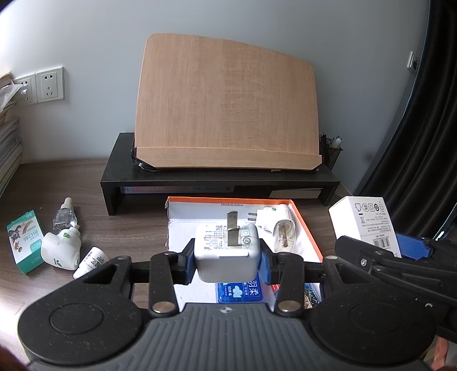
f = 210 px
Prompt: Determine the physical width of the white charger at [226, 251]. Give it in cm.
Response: 3.7 cm

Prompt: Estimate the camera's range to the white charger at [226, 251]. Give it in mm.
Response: 116 mm

